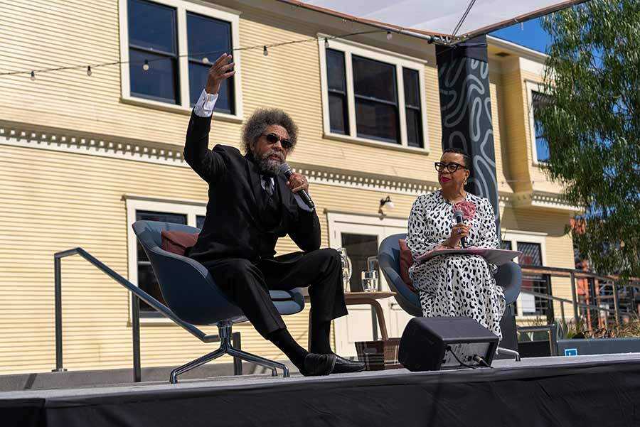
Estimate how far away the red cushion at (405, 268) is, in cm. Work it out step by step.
Edges: (404, 239), (409, 289)
Real span ≈ 31.2 cm
Span in the image = √((409 - 404)² + (289 - 239)²) = 50 px
Focal length ≈ 890 px
Depth = focal length · real span / span in the image = 890 · 31.2 / 50 = 555.4 cm
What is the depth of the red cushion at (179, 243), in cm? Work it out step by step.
Edges: (160, 235), (197, 240)
Real span ≈ 18.8 cm
Span in the image = √((197 - 160)² + (240 - 235)²) = 37 px
Depth = focal length · real span / span in the image = 890 · 18.8 / 37 = 452.2 cm
